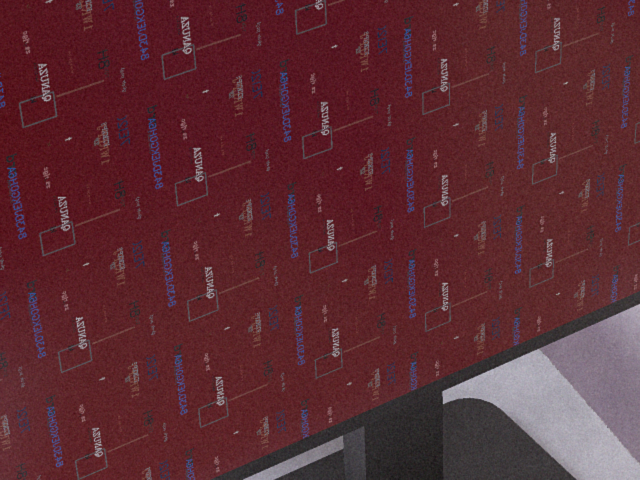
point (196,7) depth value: 35.5 inches.
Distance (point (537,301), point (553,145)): 4.2 inches.
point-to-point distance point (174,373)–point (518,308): 9.0 inches.
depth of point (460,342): 44.1 inches.
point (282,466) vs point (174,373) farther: Point (282,466).
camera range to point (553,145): 42.5 inches.
